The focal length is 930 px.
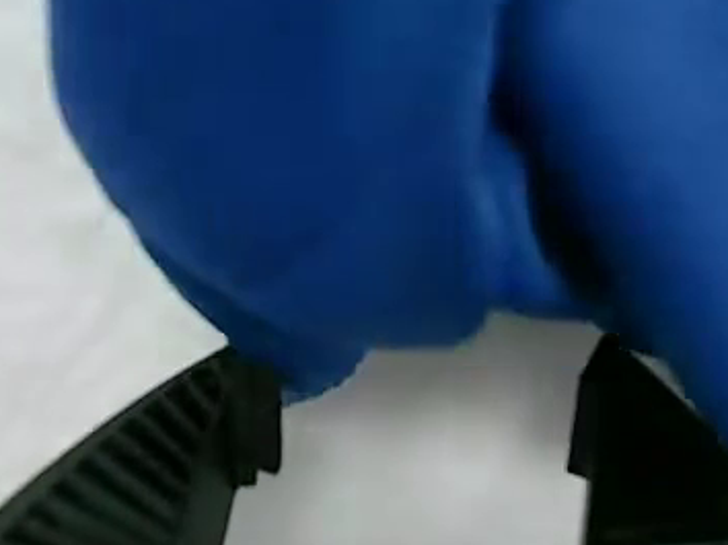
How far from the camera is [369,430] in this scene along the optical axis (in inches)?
5.99

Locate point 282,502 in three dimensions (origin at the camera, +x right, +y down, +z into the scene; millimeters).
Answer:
(-14, 39, 158)

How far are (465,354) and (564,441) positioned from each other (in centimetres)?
2.3

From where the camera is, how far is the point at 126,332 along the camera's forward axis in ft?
0.476

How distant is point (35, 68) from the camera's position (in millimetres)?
129

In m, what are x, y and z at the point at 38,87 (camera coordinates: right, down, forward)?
(-0.046, -0.026, 0.130)

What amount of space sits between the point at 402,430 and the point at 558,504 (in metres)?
0.030

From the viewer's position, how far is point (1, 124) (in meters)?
0.132

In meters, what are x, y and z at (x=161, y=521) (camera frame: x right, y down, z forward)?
(-0.021, 0.026, 0.096)

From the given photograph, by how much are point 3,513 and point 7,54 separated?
0.217 ft

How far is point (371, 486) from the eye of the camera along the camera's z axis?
0.513 feet

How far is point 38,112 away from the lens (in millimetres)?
131

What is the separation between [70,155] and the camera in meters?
0.134

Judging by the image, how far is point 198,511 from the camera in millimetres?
103

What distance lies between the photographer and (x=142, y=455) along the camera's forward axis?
0.105 meters
